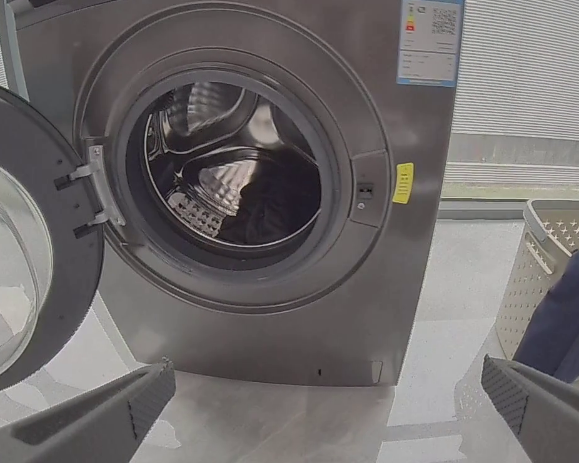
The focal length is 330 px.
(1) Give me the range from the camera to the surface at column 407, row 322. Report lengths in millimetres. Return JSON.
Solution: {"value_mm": 517}
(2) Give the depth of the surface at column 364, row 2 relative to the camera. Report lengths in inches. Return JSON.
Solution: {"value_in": 10.9}
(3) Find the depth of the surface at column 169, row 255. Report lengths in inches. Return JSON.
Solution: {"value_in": 20.1}
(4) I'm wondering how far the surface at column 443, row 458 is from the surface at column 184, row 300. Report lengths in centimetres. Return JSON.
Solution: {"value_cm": 55.2}
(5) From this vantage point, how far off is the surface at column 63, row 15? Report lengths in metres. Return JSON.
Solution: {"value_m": 0.317}
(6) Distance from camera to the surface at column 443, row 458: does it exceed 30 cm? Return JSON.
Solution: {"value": true}
